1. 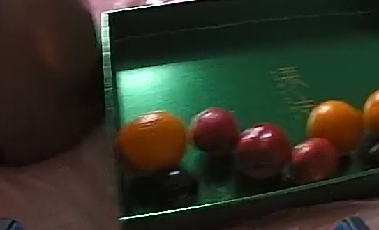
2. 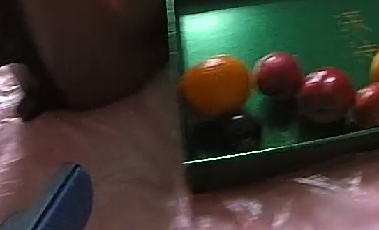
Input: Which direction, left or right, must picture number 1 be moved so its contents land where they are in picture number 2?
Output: right
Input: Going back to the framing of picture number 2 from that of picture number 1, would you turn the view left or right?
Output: left
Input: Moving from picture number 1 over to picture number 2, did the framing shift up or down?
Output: down
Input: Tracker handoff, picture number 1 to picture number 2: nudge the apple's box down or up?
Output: up
